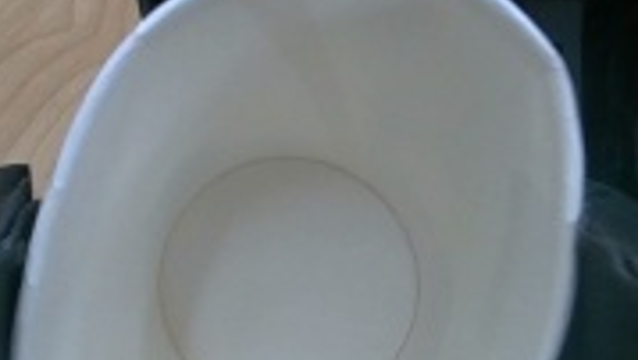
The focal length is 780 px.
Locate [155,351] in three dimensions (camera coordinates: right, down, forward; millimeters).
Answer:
(-26, 27, 119)

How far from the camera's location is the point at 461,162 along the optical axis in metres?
0.11

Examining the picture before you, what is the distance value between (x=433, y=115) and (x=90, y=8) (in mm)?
269

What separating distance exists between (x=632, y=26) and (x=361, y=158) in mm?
58

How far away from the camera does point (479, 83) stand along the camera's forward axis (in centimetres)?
10.0

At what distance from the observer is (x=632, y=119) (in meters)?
0.14

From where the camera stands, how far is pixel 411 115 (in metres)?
0.11

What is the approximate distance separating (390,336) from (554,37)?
6.4 cm

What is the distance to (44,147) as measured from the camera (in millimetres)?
266

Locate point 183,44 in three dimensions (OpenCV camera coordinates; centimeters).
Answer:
(-1.7, -1.7, 9.6)

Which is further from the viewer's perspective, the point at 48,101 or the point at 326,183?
the point at 48,101

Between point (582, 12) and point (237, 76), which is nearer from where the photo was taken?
point (237, 76)

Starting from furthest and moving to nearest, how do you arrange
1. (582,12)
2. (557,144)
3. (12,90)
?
(12,90), (582,12), (557,144)

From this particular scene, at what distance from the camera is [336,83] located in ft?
0.36

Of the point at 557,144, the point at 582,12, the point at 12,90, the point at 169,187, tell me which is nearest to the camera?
the point at 557,144

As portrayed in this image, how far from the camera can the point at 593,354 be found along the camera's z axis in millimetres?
88

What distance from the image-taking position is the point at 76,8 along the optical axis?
33.6 cm

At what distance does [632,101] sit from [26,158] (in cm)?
19.5

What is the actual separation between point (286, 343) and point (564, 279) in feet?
0.17

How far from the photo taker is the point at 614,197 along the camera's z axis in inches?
3.93

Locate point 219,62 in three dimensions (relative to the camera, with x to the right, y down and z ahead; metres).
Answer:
(-0.013, -0.015, 0.102)

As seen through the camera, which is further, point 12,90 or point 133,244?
point 12,90
